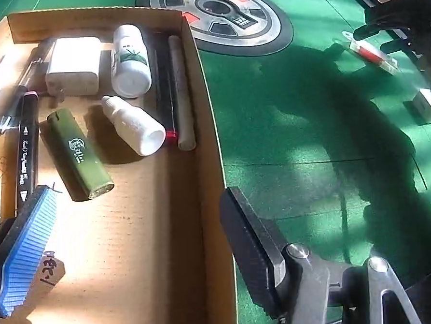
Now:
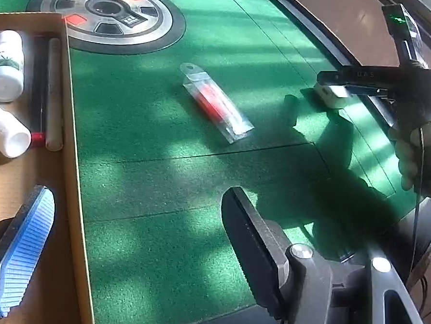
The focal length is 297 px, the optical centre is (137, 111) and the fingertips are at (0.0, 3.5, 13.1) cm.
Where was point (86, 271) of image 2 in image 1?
[230, 271]
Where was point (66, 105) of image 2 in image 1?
[199, 104]
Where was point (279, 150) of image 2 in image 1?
[384, 161]
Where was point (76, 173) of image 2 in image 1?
[221, 174]
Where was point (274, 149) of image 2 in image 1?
[381, 159]
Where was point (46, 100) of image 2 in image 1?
[175, 98]
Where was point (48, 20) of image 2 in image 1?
[167, 16]
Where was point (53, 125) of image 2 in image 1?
[186, 124]
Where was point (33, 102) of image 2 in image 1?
[162, 99]
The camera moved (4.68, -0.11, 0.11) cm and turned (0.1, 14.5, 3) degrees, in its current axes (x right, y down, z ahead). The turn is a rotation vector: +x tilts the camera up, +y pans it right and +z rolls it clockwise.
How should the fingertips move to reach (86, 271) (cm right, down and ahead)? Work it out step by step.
Match in image 1: (230, 271)
Lens distortion: too large to triangulate
Depth ≈ 13.9 cm
Right of the camera ≈ -2.7 cm
Down from the camera ≈ 8.4 cm
From the fingertips = (right, down, depth) - fingertips = (-2.7, 8.4, 13.9) - (0.0, 3.5, 13.1) = (-2.7, 4.9, 0.8) cm
Between the fingers? no
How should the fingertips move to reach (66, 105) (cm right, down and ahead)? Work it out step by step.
Match in image 1: (199, 104)
Lens distortion: small
Corrected for the turn = (199, 104) rotated by (-0.1, -14.5, -3) degrees = (123, 103)
Disparity in x = 123 - 66 = 57 px
Pixels from centre = 123 - 137 = -14 px
Depth = (focal length * move right - pixels from centre * move ahead) / disparity = (297 * 4.68 - (-14) * 0.11) / 57 = (1389.96 - (-1.54)) / 57 = 1391.5 / 57 = 24.4 cm
Right of the camera ≈ -6.0 cm
Down from the camera ≈ -0.5 cm
From the fingertips = (right, down, depth) - fingertips = (-6.0, -0.5, 24.4) - (0.0, 3.5, 13.1) = (-6.0, -4.0, 11.3) cm
Between the fingers? no
